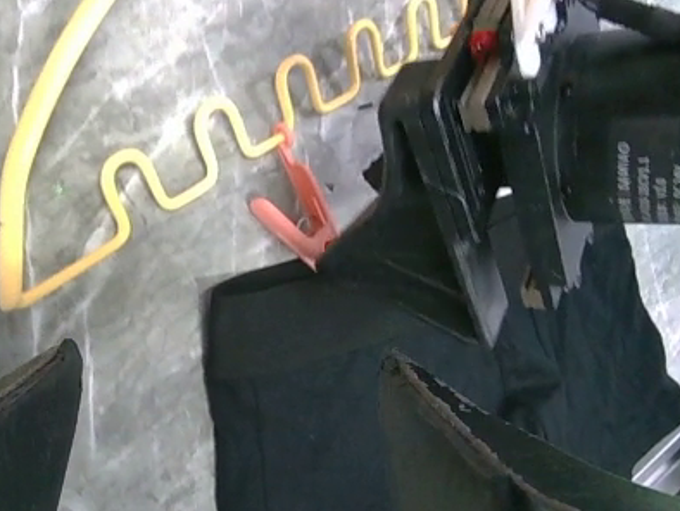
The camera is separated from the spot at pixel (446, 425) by 0.102 m.
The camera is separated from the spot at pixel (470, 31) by 0.188 m.
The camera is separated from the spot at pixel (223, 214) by 0.298 m.
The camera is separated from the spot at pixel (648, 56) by 0.191 m.
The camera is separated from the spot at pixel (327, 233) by 0.316 m.
